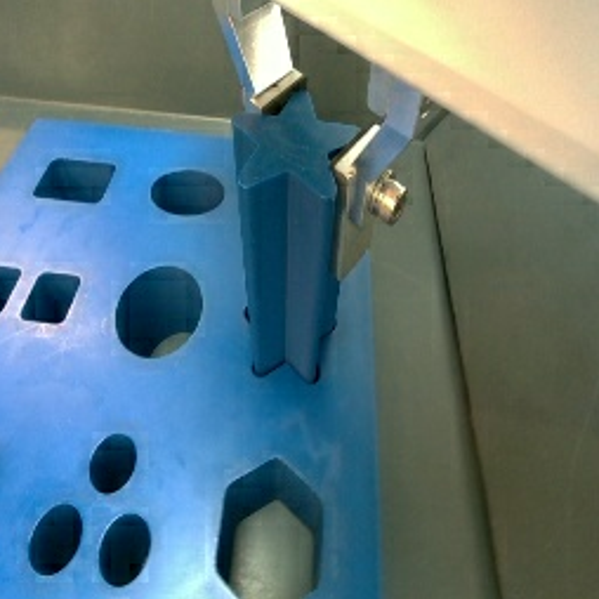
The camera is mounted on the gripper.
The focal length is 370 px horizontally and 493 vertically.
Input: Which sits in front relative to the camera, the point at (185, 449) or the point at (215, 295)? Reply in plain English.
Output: Pretty sure it's the point at (185, 449).
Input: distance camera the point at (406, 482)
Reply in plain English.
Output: Approximately 20.2 centimeters.
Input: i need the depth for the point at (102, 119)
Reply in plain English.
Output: 34.1 centimeters or so.
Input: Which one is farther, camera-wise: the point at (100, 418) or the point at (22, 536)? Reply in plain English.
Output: My answer is the point at (100, 418).
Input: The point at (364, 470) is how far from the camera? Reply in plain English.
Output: That's 15.5 centimeters.
